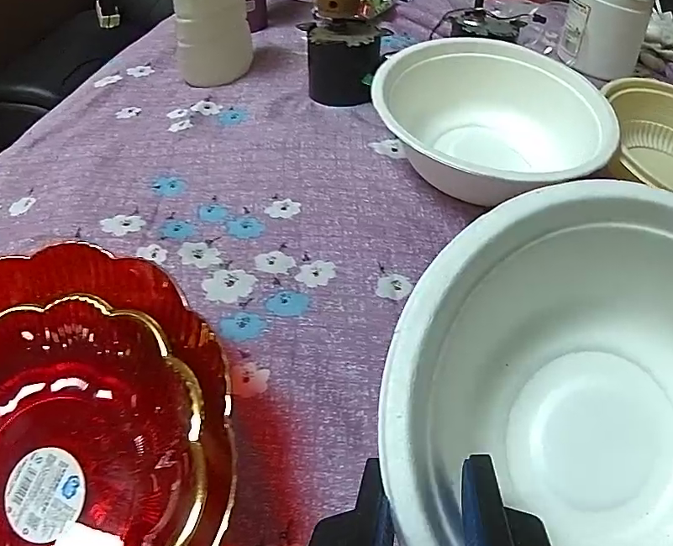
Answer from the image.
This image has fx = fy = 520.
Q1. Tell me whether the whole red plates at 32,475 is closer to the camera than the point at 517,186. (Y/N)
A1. Y

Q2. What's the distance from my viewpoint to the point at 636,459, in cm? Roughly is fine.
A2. 13

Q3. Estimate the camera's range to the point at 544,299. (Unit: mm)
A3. 141

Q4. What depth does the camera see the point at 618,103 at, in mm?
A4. 323

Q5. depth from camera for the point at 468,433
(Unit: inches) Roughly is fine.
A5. 5

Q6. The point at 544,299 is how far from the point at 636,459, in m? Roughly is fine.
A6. 0.06

